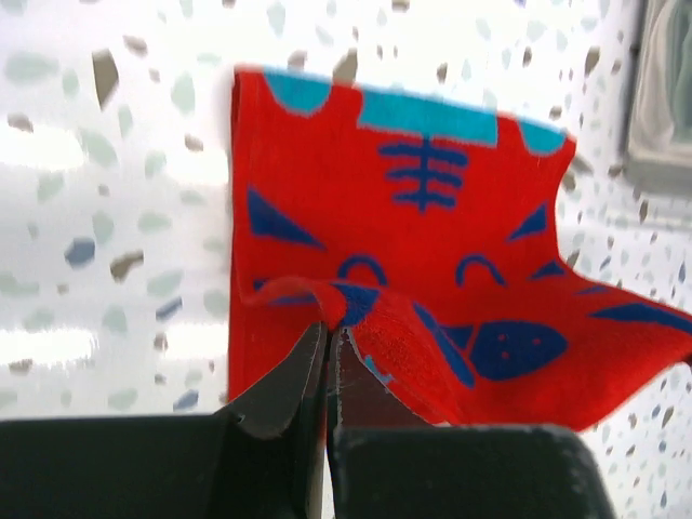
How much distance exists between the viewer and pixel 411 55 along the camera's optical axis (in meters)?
0.28

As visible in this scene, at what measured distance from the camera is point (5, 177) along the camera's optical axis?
20.2 centimetres

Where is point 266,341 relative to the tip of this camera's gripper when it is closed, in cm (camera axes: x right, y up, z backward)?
(-4.4, -2.3, -10.8)

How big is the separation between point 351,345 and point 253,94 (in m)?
0.17

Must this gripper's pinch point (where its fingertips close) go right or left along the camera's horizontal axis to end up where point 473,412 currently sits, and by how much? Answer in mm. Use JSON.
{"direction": "right", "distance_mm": 67}

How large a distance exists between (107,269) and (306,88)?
0.15 meters

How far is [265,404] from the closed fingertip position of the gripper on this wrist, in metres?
0.07

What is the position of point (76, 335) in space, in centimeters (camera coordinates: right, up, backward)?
(-14.8, -3.9, -22.3)

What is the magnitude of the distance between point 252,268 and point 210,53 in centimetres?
12.3

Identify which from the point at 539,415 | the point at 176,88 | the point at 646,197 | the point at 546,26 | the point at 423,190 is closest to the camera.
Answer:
the point at 539,415

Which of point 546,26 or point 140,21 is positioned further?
point 546,26

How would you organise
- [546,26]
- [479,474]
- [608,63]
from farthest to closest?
[608,63], [546,26], [479,474]

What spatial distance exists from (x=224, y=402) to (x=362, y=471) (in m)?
0.26

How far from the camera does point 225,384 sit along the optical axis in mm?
260

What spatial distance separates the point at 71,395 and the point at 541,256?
33.2 cm

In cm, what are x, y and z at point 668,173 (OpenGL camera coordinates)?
(30.3, 8.6, -39.9)

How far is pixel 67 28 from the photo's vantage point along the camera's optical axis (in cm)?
20.5

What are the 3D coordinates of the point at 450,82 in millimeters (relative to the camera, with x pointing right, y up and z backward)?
(69, 128, -299)

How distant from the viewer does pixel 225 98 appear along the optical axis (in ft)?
0.78

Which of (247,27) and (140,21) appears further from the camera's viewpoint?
(247,27)

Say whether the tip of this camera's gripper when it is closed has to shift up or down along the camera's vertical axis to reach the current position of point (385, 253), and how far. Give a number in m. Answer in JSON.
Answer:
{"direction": "up", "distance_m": 0.031}

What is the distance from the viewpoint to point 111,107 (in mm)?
217

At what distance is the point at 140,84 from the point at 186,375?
164 mm

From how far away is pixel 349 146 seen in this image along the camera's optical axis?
26.4 centimetres

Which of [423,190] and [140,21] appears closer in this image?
[140,21]

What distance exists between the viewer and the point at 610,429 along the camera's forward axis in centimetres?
43.5

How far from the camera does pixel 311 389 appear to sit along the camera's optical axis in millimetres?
88
